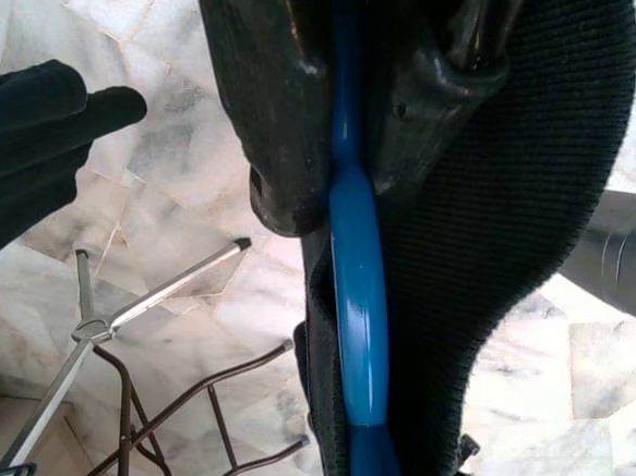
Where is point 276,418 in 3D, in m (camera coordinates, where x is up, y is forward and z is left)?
(-0.539, 1.270, 0.124)

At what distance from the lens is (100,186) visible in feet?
3.344

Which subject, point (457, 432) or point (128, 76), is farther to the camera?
point (128, 76)

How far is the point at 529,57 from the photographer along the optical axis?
0.251 feet

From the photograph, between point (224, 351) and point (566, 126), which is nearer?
point (566, 126)

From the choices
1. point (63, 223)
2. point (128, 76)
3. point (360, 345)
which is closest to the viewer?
point (360, 345)

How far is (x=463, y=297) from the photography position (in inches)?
3.18

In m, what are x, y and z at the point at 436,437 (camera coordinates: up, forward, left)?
(-0.036, 0.076, -0.021)

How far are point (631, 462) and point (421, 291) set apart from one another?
170.8 centimetres

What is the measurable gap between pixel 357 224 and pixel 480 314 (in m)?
0.029

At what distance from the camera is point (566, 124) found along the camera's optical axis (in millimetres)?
74

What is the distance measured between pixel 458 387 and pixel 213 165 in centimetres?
92.0

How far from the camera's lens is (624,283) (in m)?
0.288

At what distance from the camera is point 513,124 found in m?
0.079

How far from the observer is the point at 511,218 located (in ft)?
0.260

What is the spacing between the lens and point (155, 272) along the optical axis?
3.624 ft

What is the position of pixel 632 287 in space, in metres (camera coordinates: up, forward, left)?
(-0.032, 0.282, -0.206)

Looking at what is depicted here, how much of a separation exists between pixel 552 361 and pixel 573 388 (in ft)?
0.399

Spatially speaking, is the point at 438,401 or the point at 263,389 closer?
the point at 438,401

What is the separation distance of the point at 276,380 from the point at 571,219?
1.203 m

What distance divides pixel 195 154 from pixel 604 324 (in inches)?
44.01

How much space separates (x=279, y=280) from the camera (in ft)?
3.417

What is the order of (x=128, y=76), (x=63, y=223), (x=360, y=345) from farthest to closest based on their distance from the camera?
1. (x=63, y=223)
2. (x=128, y=76)
3. (x=360, y=345)
